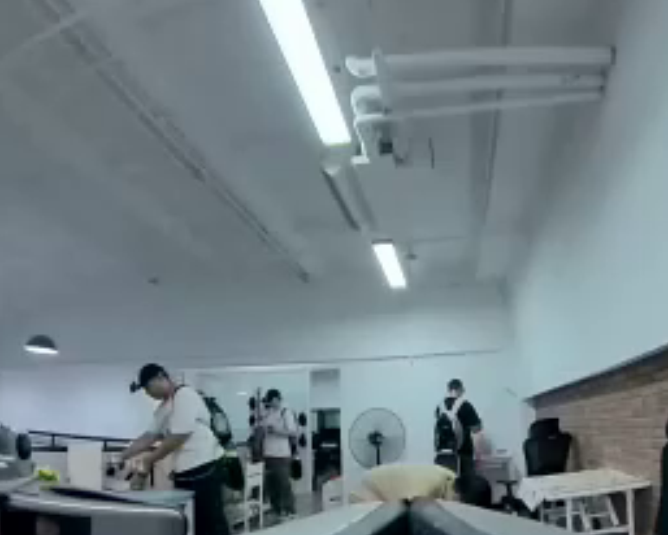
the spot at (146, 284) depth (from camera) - 5893mm.
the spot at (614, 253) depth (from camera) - 1767mm.
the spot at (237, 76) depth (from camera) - 2655mm.
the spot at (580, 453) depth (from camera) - 2669mm.
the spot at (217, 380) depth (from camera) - 5489mm.
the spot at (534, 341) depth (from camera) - 3725mm.
